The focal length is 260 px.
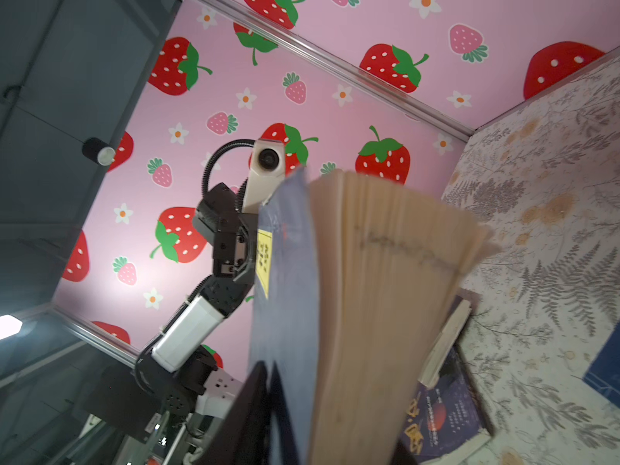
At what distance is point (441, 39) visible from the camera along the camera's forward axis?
21.75 inches

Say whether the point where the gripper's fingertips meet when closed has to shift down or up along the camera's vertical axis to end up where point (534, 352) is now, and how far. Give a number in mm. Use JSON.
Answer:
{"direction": "down", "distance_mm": 80}

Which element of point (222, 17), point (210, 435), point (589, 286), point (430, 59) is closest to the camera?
point (589, 286)

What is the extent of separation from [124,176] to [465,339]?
96.6 centimetres

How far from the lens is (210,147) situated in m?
0.799

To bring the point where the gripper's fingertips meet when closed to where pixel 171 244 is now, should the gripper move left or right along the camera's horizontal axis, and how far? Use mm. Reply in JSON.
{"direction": "left", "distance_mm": 429}

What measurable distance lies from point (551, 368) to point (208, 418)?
0.492 metres

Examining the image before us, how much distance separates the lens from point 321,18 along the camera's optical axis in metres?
0.662

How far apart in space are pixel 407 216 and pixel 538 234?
1.440 feet

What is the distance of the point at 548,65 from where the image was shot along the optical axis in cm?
49.2

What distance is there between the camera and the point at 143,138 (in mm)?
799

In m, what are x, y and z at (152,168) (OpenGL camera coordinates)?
(-0.491, 0.188, -0.802)

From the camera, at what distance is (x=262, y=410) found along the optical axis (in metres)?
0.081

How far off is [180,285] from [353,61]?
0.817m

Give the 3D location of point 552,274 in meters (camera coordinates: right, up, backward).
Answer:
(0.300, -0.049, -0.328)

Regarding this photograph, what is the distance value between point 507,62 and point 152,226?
0.983m

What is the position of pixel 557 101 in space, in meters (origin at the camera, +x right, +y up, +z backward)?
(0.433, 0.215, -0.457)

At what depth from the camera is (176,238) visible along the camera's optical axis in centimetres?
80.7

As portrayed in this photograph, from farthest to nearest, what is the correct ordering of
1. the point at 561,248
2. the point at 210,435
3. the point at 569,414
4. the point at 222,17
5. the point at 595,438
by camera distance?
1. the point at 222,17
2. the point at 210,435
3. the point at 561,248
4. the point at 569,414
5. the point at 595,438

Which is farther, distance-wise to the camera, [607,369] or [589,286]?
[589,286]

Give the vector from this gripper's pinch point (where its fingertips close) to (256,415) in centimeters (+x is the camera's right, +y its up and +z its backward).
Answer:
(-1.3, 0.0, 2.1)

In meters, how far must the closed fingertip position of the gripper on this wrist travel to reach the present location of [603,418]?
0.298

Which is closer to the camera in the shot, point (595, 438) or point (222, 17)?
point (595, 438)

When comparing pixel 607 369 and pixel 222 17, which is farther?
pixel 222 17

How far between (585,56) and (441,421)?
23.96 inches

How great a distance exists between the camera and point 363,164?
0.795 m

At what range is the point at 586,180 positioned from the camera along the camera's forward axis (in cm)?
34.3
